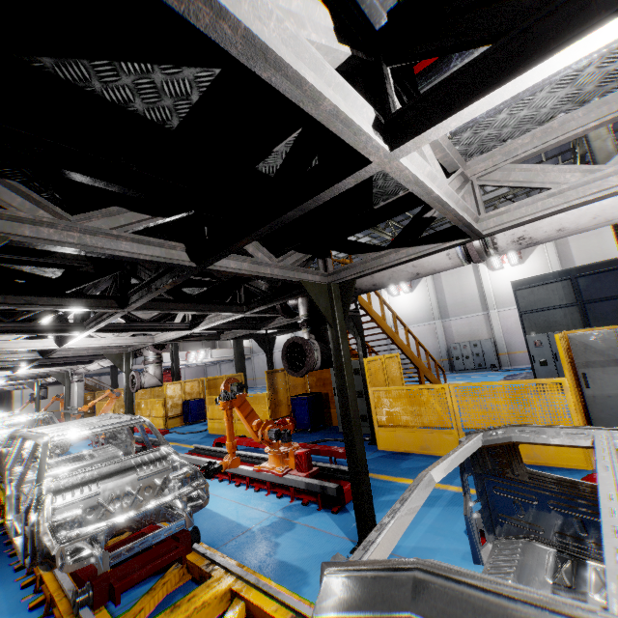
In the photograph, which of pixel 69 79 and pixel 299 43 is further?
pixel 69 79

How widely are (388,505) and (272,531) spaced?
1820mm

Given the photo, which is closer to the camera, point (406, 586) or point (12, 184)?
point (406, 586)

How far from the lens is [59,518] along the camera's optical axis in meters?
3.38

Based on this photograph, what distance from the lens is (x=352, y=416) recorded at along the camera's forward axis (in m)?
3.96

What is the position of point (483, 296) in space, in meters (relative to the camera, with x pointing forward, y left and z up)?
(22.50, -12.69, 0.88)

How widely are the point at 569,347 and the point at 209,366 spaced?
46.1 m

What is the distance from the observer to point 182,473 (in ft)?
14.3

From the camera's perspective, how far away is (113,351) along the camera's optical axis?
9.31 metres

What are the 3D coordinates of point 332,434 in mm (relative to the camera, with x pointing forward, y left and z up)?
(9859, -755, -3990)

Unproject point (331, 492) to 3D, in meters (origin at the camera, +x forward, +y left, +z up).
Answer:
(4.90, -0.36, -2.92)

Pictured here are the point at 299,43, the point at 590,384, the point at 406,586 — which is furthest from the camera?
the point at 590,384

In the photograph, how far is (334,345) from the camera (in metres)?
4.16

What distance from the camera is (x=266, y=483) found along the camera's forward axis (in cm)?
595

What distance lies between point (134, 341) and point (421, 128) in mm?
8362

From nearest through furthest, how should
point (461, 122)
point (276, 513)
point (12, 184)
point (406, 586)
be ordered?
point (406, 586), point (461, 122), point (12, 184), point (276, 513)

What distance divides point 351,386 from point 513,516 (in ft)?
7.41

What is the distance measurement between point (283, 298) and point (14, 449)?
16.8ft

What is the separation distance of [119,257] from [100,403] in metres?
25.4

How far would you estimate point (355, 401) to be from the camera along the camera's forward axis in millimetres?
4078

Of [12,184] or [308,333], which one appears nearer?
[12,184]

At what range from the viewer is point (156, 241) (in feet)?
8.73

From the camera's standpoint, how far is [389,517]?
1136mm
